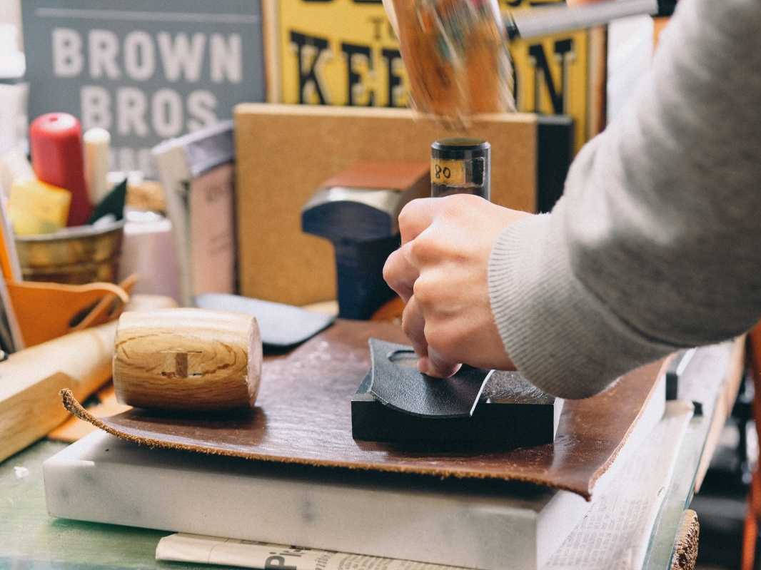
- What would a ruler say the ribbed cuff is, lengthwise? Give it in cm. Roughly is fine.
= 10
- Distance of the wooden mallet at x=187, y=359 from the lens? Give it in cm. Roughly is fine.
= 87
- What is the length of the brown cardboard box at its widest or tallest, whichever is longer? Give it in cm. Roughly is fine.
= 33
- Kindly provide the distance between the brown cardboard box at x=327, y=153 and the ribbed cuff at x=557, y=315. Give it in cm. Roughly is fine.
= 69
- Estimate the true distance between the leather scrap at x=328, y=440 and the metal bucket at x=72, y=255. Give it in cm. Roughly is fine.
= 41
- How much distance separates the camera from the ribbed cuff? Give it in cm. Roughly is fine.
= 72
